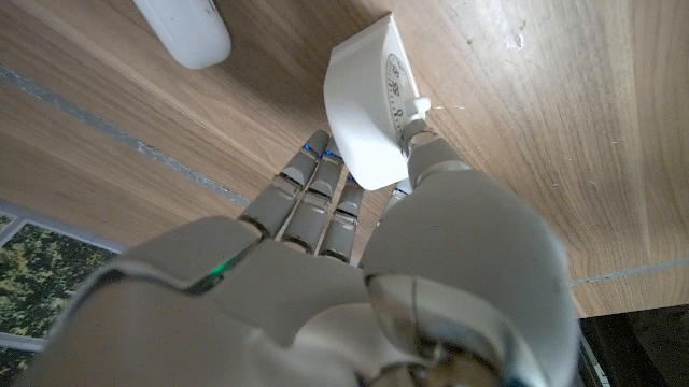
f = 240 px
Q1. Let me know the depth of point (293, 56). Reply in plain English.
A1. The camera's distance to point (293, 56) comes out to 18.2 centimetres.

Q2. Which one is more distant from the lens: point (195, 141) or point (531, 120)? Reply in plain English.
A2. Of point (195, 141) and point (531, 120), the one with the larger depth is point (195, 141).

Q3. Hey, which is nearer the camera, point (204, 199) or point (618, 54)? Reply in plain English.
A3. The nearer to the camera, of point (204, 199) and point (618, 54), is point (618, 54).

